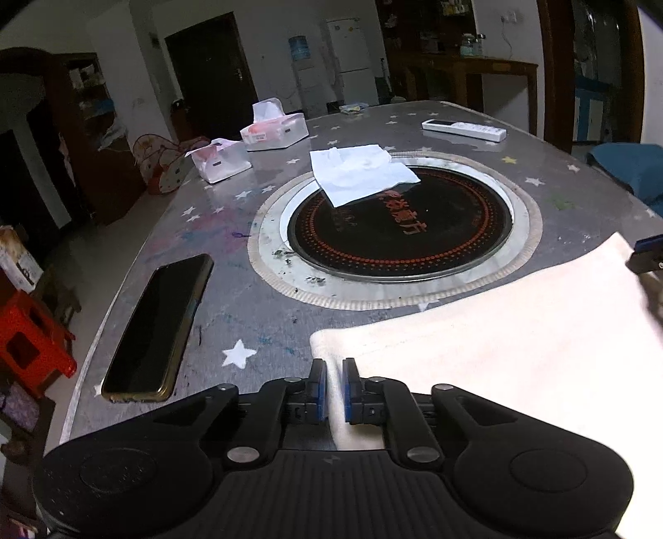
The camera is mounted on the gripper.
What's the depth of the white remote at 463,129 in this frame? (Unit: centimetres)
roughly 44.4 centimetres
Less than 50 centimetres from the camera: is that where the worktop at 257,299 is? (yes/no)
yes
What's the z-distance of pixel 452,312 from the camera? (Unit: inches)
roughly 7.3 inches
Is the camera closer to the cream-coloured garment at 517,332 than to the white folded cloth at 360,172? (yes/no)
yes
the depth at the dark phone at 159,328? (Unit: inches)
roughly 9.1 inches
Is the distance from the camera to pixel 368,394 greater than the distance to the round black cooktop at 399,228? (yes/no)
no
